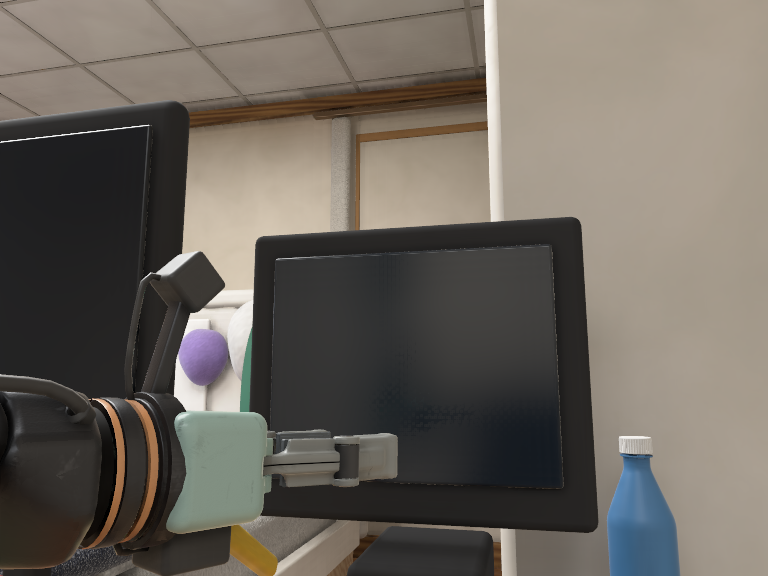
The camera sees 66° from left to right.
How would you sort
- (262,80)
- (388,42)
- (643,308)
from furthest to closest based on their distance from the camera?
1. (262,80)
2. (388,42)
3. (643,308)

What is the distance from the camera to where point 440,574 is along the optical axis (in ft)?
1.629

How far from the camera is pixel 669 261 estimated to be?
0.757 m

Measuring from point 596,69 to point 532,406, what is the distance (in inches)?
20.34

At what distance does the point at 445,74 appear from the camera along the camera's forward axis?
3784 mm

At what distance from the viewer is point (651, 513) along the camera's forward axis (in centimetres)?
58.2

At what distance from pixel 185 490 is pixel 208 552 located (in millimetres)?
46

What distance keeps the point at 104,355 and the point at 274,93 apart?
3.661 metres

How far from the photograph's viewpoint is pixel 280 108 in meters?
4.095

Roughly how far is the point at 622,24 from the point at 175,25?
10.025 feet

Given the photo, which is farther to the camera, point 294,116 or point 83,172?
point 294,116

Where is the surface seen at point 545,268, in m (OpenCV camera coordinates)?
(0.156, -0.019, 0.572)

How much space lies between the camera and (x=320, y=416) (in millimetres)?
599

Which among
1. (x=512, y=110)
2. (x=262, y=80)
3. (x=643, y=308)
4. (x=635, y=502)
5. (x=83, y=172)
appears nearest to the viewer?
(x=635, y=502)

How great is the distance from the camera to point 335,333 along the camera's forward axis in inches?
24.01

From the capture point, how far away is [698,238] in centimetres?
75.4

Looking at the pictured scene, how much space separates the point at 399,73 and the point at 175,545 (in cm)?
381.1

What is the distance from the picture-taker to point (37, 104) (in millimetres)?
4183

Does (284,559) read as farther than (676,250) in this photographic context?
Yes

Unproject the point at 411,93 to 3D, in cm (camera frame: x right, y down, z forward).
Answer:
(18.1, -128.0, 388.5)

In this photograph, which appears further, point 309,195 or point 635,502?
point 309,195

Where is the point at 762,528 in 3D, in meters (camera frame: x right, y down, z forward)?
(0.440, 0.280, 0.687)

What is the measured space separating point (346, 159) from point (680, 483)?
3.398 meters
